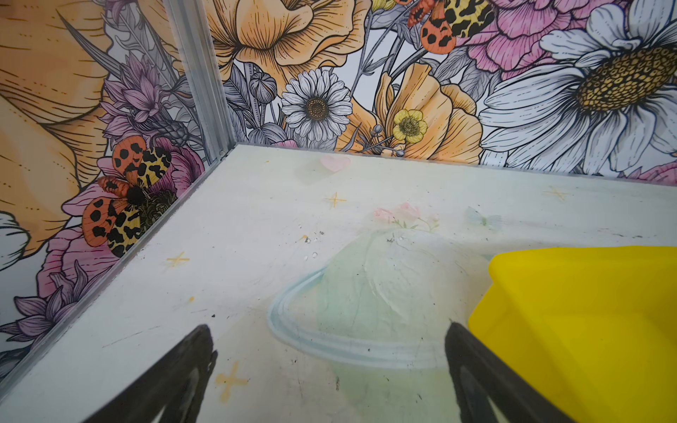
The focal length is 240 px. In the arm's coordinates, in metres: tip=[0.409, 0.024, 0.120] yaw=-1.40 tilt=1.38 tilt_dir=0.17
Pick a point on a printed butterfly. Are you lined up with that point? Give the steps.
Printed butterfly: pixel (111, 218)
Spot straight below the gripper: (326, 421)
Offset right in the picture ≈ -0.264 m
Offset up in the picture ≈ 0.182 m
Picture right, in the arm's axes = (cos(yaw), sin(yaw)) = (cos(-1.40), sin(-1.40)) = (0.170, -0.985)
Picture up, in the arm's axes = (-sin(yaw), cos(yaw)) = (0.985, 0.170)
Move = offset right × picture right + offset up × picture up = -0.264 × (0.170, -0.985) + 0.182 × (0.985, 0.170) = (0.134, 0.291) m
Goal = tip + move = (0.409, 0.024) + (0.134, 0.291) = (0.543, 0.315) m
Distance to move = √(0.134² + 0.291²) = 0.320 m
Lined up (within 0.02 m)? 0.320 ≥ 0.02, so no
